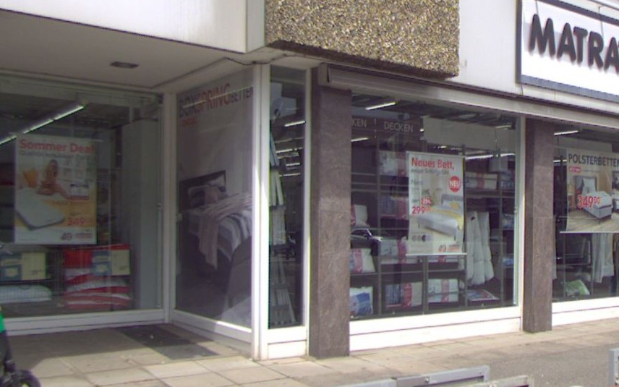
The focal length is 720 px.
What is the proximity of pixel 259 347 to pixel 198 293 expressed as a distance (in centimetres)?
165

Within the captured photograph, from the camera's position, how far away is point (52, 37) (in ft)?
22.9

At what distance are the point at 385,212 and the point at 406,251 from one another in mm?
554

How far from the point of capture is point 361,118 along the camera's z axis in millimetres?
8964

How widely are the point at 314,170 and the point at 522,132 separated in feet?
10.8

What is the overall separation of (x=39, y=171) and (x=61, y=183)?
0.25 metres

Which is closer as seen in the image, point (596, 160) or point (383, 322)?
point (383, 322)

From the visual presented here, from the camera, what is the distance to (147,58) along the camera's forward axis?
765cm

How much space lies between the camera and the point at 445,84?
26.1ft

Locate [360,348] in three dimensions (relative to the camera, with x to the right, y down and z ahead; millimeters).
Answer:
(555, 1622, 7746)

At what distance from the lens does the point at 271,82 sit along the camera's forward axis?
28.8 ft

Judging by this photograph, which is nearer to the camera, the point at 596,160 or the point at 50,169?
the point at 50,169

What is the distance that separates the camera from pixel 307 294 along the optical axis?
295 inches

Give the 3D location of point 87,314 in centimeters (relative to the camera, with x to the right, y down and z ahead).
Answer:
(-252, 136, 878)

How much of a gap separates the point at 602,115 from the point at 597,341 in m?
3.04

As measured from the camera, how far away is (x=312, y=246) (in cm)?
751

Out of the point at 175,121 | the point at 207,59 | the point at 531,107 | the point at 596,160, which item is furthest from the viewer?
the point at 596,160

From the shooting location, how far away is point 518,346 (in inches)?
304

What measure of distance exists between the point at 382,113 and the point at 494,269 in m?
2.86

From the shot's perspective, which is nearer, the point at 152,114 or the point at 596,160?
the point at 152,114

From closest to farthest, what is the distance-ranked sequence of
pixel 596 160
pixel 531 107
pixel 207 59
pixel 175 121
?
1. pixel 207 59
2. pixel 531 107
3. pixel 175 121
4. pixel 596 160

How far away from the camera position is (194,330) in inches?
337

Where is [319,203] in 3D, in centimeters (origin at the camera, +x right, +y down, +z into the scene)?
(11, 10, 737)
